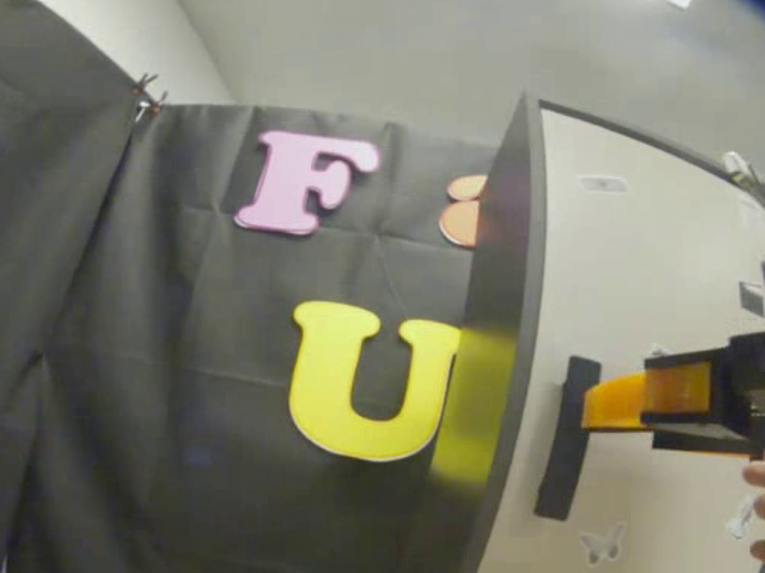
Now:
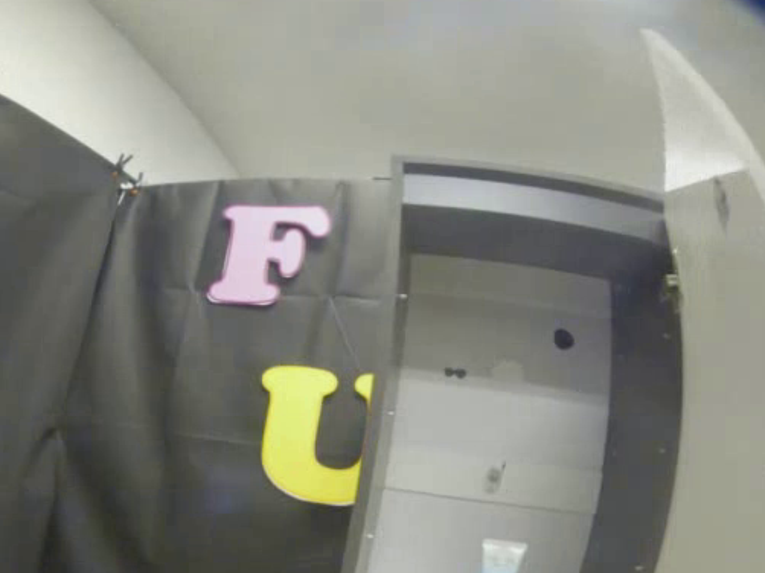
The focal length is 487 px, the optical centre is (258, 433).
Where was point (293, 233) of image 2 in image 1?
[337, 165]
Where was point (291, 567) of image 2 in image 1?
[311, 527]
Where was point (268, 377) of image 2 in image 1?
[302, 312]
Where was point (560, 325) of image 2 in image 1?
hidden
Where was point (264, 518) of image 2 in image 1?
[283, 470]
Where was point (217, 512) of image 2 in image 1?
[227, 460]
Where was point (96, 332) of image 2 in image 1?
[101, 250]
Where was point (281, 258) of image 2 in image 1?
[322, 188]
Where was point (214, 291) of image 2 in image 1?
[243, 215]
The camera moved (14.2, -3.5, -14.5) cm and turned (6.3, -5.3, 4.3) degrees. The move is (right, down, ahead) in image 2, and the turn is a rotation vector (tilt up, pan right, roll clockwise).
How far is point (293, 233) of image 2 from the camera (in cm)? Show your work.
In image 1: (337, 165)
Lens distortion: too large to triangulate
Depth ≈ 119.7 cm
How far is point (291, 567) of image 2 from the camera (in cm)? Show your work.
In image 1: (311, 527)
Lens distortion: too large to triangulate
Depth ≈ 109.9 cm
